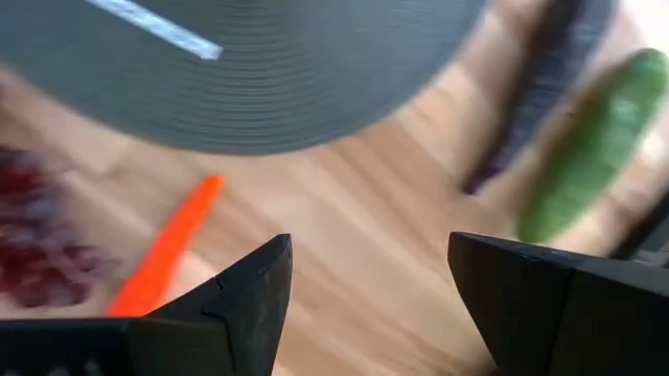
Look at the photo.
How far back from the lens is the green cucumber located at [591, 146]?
23.9 centimetres
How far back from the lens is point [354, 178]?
24.4 centimetres
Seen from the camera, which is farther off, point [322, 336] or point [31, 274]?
Point [322, 336]
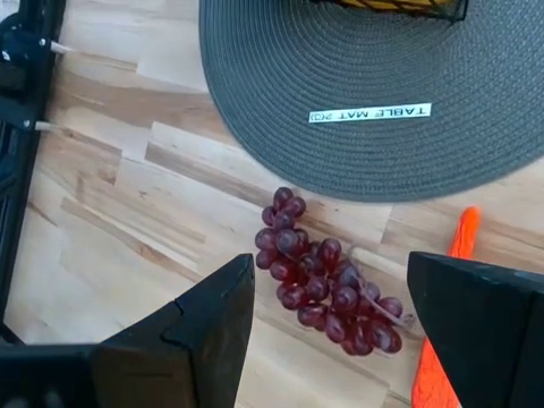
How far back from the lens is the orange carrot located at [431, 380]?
24.5 centimetres
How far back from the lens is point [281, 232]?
27.1 centimetres
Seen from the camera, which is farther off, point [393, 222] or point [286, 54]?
Point [286, 54]
